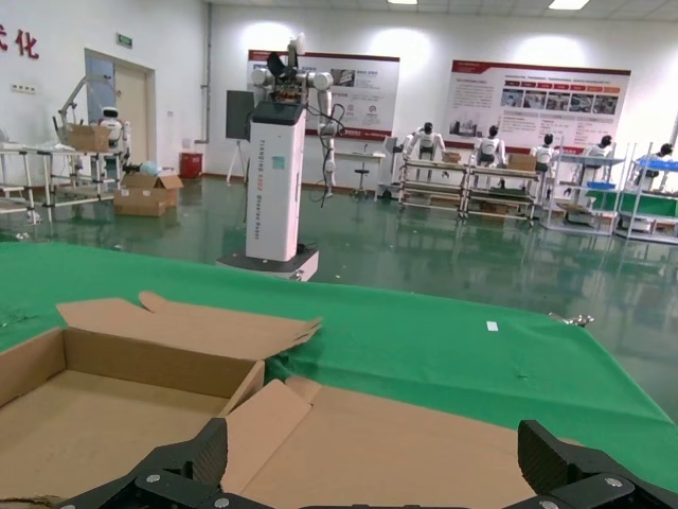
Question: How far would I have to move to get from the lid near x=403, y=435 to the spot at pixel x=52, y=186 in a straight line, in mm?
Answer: 5431 mm

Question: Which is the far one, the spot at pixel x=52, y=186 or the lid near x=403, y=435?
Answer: The spot at pixel x=52, y=186

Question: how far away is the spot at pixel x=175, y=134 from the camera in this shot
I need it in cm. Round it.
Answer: 659 cm

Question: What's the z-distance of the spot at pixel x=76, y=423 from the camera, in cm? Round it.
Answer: 40 cm

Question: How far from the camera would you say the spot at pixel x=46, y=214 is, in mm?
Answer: 4349 mm

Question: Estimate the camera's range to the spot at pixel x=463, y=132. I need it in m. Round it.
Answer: 6.33 m

